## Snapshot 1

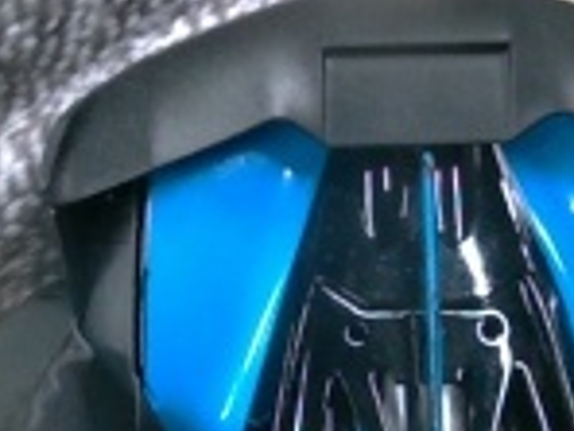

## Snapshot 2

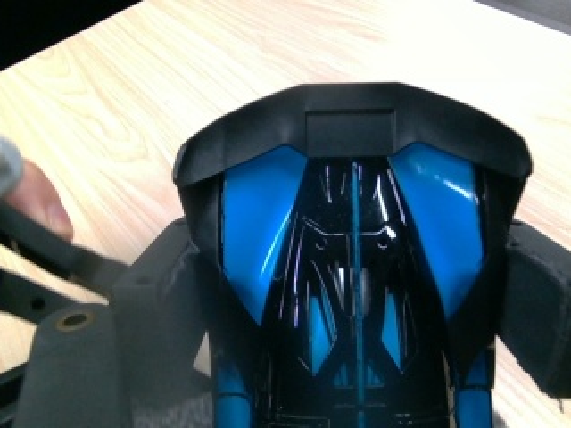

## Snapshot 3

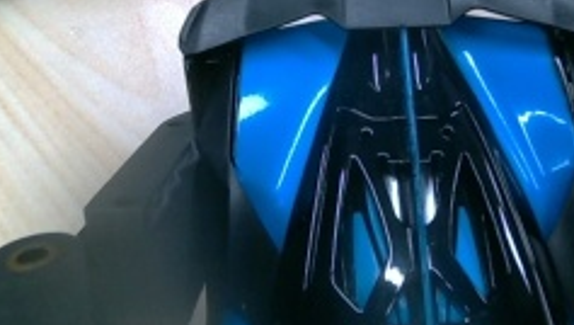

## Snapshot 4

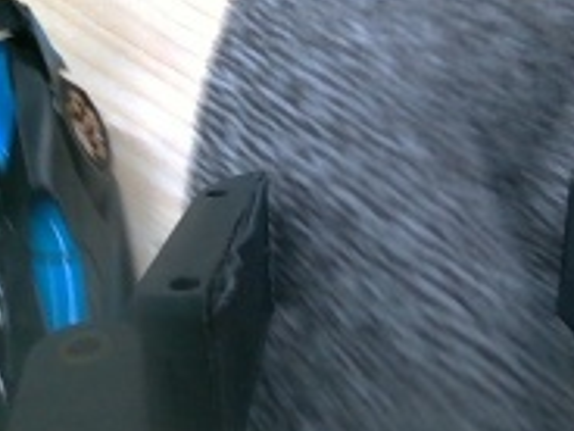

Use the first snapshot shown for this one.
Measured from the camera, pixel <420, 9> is 7.3cm away.
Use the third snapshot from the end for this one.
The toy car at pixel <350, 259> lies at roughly 7.3cm from the camera.
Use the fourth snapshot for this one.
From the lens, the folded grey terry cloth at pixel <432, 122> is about 13.5cm away.
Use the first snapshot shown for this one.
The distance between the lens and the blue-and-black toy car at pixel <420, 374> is 7.2cm.
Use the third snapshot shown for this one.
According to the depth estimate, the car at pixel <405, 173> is 7.0cm from the camera.
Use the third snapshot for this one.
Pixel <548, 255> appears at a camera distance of 6.5cm.
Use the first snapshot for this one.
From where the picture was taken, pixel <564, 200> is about 7.2cm away.
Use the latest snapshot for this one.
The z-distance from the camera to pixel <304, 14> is 16.0cm.
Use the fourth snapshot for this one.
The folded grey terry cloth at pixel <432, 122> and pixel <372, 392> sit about 5.5cm from each other.
